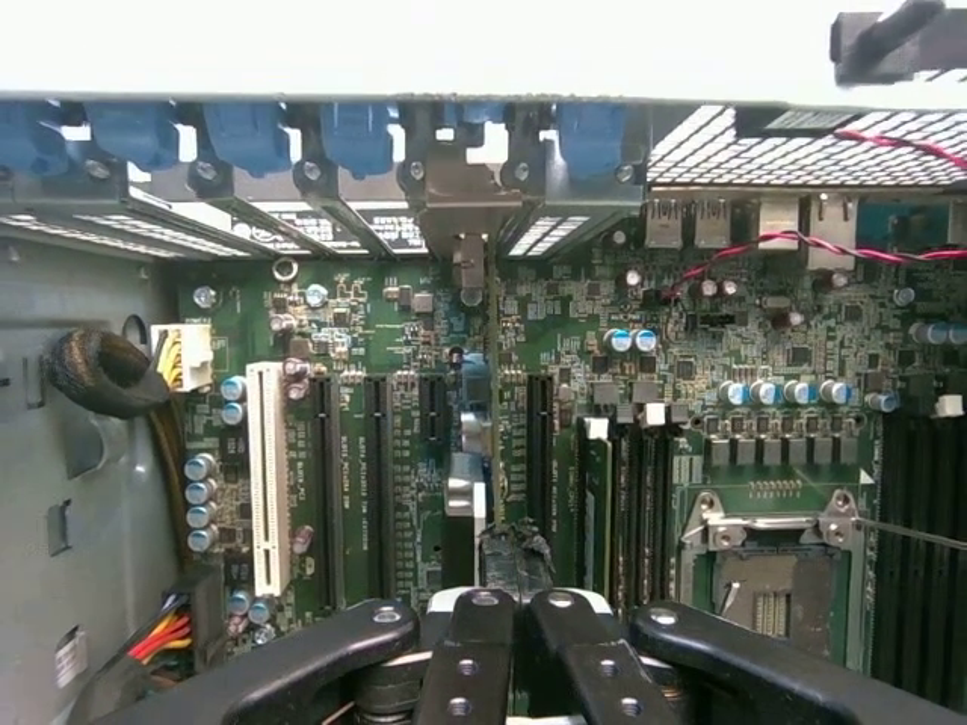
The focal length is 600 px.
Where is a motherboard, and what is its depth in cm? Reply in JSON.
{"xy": [683, 441], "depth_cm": 23.2}
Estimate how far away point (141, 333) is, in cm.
21.1
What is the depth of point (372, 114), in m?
0.102
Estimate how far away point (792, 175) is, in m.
0.180
